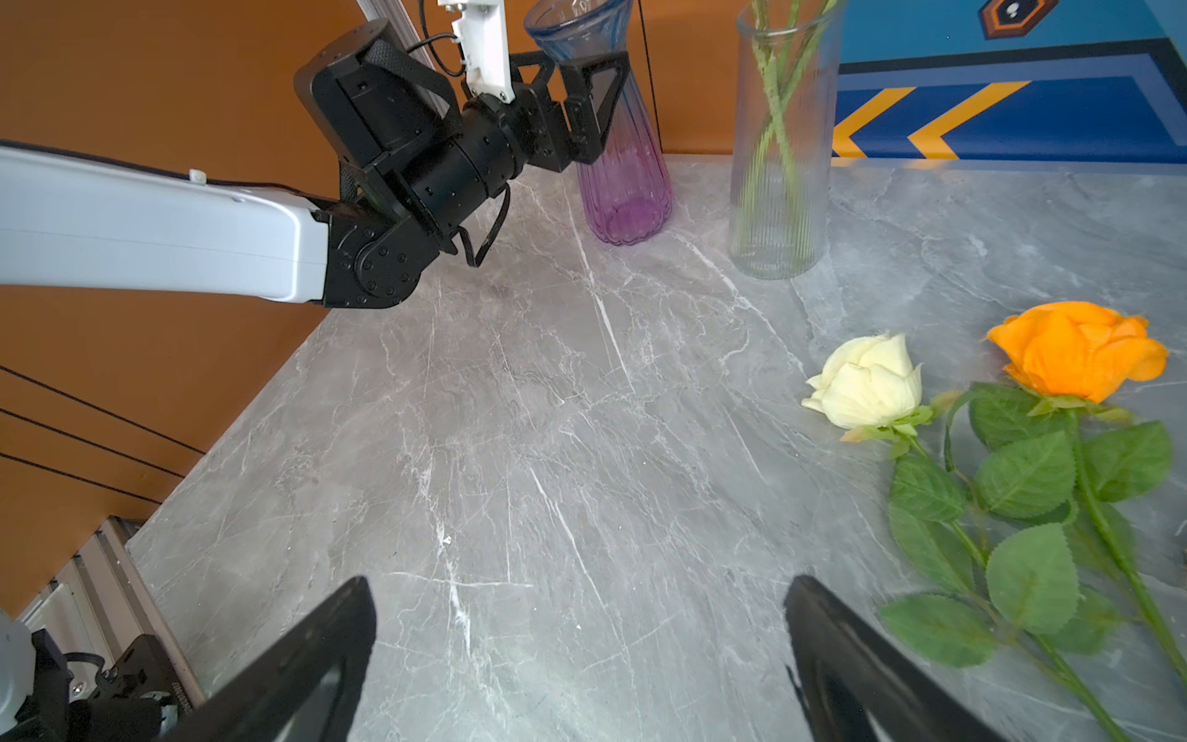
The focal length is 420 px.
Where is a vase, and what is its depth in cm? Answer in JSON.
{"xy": [789, 32], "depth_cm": 26.9}
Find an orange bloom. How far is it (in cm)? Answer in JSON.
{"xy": [1073, 346], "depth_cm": 25.5}
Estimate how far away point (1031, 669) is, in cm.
22.0
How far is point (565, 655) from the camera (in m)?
0.290
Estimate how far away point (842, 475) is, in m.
0.296
